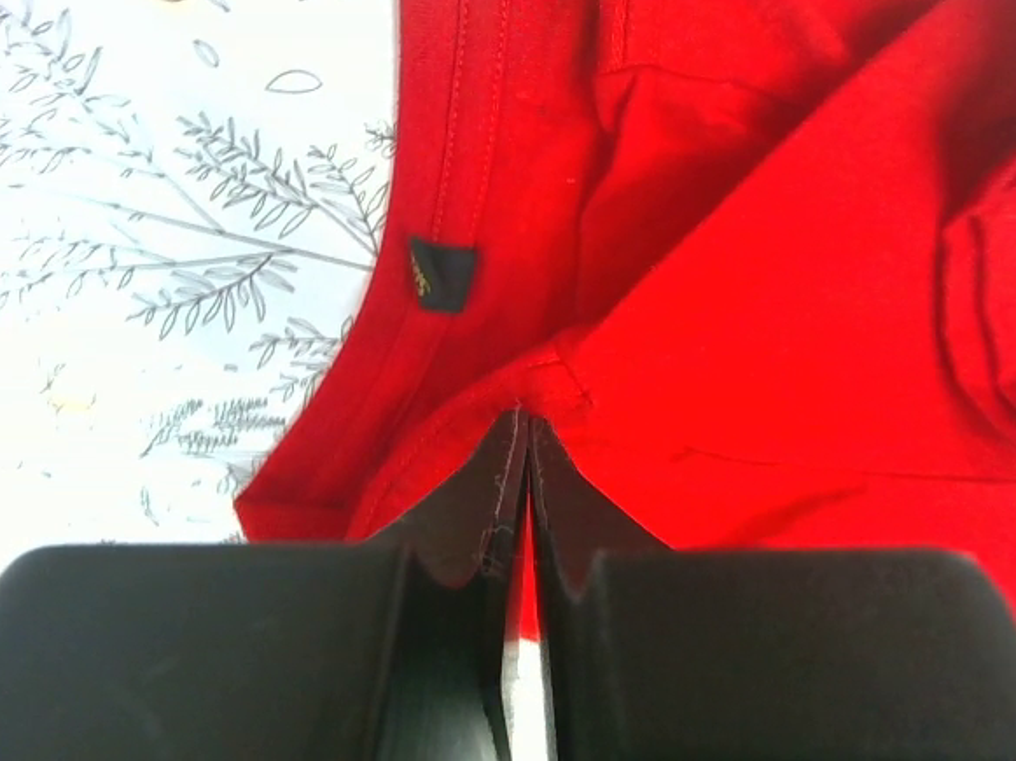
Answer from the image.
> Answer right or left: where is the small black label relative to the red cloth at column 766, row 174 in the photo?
left
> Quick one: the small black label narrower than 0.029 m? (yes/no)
yes
